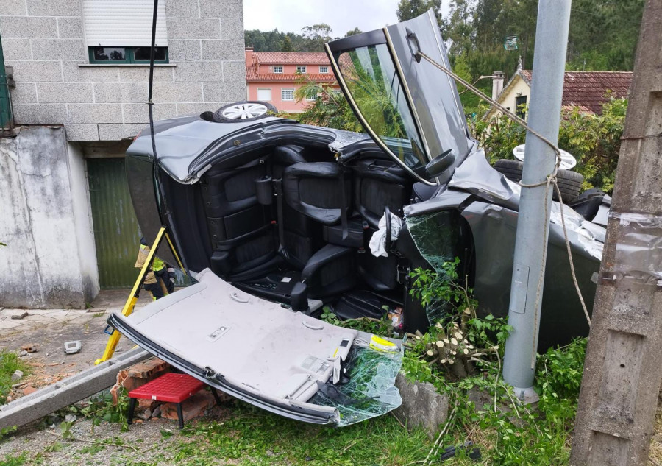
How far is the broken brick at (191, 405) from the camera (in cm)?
380.3
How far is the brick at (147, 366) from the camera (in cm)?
410.5
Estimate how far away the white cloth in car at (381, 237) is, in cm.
369.5
